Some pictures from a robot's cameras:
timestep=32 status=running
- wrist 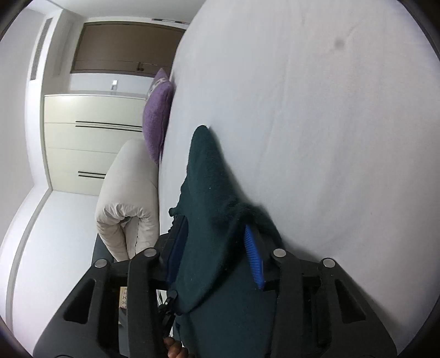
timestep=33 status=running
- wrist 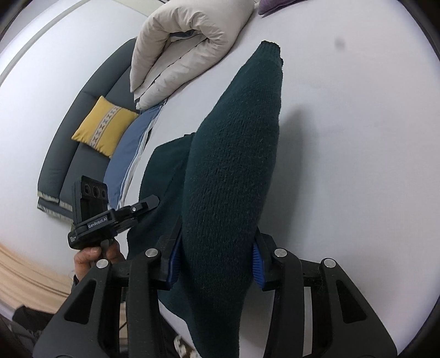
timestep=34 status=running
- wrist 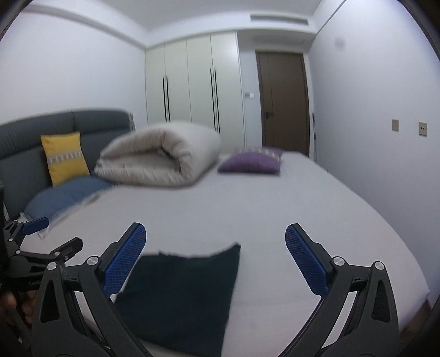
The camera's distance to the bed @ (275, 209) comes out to 0.6 metres.
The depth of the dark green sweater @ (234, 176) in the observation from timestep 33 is 0.1 metres.
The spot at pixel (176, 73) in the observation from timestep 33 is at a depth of 0.6 metres.
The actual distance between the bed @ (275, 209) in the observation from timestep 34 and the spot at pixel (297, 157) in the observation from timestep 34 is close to 0.9 metres.
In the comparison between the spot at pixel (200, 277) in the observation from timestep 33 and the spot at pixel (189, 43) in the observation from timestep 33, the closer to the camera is the spot at pixel (200, 277) in the observation from timestep 33.
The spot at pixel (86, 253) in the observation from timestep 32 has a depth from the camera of 1.6 metres.
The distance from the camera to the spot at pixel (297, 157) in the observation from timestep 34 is 1.3 metres.
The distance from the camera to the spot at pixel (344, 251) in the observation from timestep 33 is 0.1 metres.
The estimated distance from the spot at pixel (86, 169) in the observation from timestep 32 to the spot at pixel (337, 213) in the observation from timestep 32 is 3.0 metres.
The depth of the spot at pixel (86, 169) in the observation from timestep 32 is 2.1 metres.
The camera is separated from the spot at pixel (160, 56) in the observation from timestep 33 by 0.6 metres.
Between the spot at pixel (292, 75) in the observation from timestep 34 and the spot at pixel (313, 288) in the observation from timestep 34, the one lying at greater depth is the spot at pixel (292, 75) in the observation from timestep 34.
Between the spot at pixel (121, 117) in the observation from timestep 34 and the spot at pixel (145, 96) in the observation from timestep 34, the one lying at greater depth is the spot at pixel (145, 96) in the observation from timestep 34.
